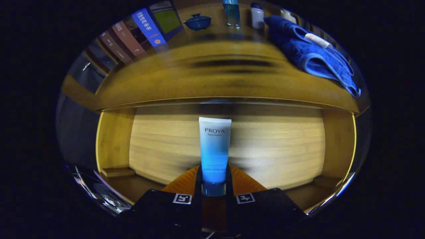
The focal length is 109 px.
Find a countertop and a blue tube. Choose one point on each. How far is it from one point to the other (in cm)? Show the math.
Countertop: pixel (205, 79), depth ~ 10.0 cm
Blue tube: pixel (214, 152), depth ~ 10.4 cm
Difference across the image ~ 8.3 cm
Depth difference = 10.4 - 10.0 = 0.4 cm
Total distance = sqrt(difference across the image**2 + depth difference**2) = sqrt(8.3**2 + 0.4**2) = 8.3 cm
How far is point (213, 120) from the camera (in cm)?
9.2
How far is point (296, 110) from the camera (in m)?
0.182
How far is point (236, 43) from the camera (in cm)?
11.9
